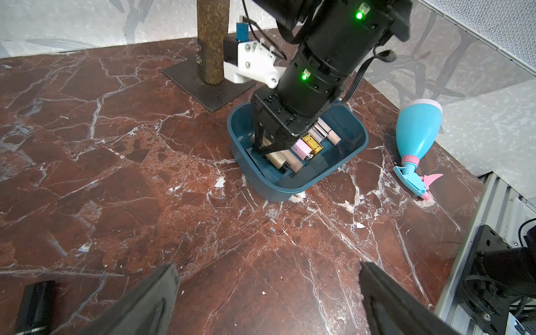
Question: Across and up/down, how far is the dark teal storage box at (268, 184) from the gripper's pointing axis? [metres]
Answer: right: 0.003 m / down: 0.042 m

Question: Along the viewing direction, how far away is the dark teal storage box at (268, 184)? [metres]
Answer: 0.244 m

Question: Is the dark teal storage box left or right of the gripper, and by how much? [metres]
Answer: right: 0.003 m

